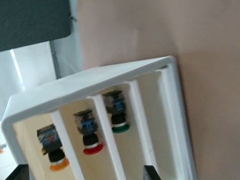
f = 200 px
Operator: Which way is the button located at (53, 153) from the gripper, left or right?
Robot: From the hand's current position, the button located at (53, 153) is to the left.
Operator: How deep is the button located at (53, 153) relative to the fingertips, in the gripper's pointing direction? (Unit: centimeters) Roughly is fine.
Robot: In the pointing direction, the distance still to close between the jaws and the button located at (53, 153) is 17cm.
